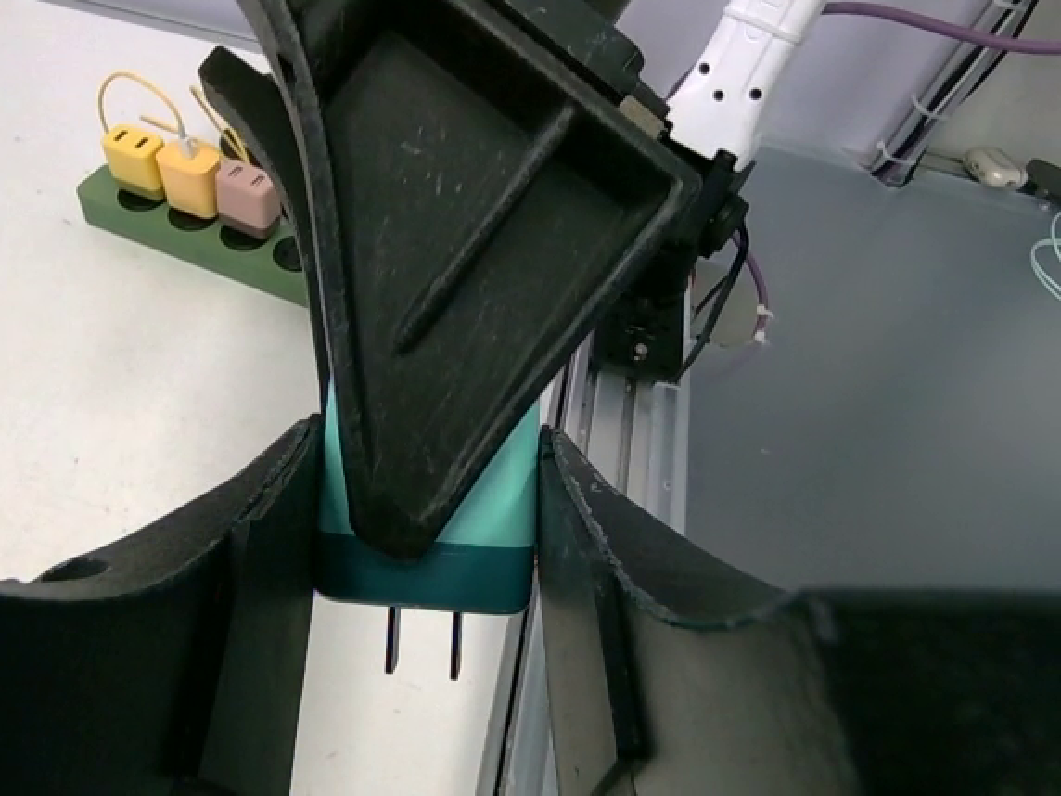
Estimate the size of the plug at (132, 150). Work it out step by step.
Real span ≈ 4.7 cm
Edges: (131, 126), (134, 191)
Span in the image = √((134 − 131)² + (191 − 126)²) = 65 px
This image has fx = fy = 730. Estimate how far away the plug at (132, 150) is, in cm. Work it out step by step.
Depth = focal length × real span / span in the image = 730 × 4.7 / 65 = 52.8 cm
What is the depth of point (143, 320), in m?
0.524
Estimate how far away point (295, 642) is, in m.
0.114
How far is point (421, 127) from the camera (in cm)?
12.0
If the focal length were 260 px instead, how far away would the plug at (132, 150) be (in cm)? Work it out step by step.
Depth = focal length × real span / span in the image = 260 × 4.7 / 65 = 18.8 cm
